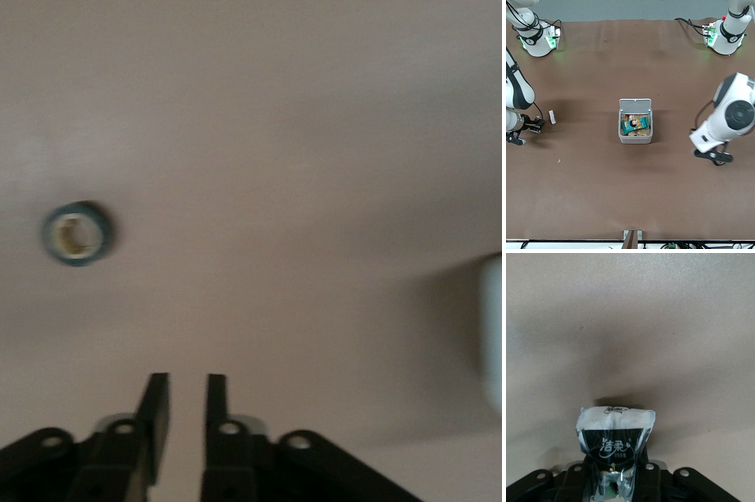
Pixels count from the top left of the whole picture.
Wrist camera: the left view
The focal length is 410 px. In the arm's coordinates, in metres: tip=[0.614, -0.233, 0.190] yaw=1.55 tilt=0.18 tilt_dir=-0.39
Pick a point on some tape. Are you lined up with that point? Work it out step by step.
Tape: pixel (77, 234)
Where the gripper would land: (215, 277)
Offset right in the image ≈ -0.115 m
Offset up in the image ≈ 0.039 m
Image right, in the arm's axes = (cos(yaw), sin(yaw)) = (cos(1.55), sin(1.55)) = (0.021, 1.000)
Image up, in the arm's axes = (-sin(yaw), cos(yaw)) = (-1.000, 0.021)
Move = offset right * image right + offset up * image up = -0.115 * (0.021, 1.000) + 0.039 * (-1.000, 0.021) = (-0.041, -0.114) m
Goal = tip + move = (0.614, -0.233) + (-0.041, -0.114) = (0.573, -0.347) m
Length of the move = sqrt((-0.041)^2 + (-0.114)^2) = 0.121 m
Lined up (within 0.02 m)? 0.121 >= 0.02, so no
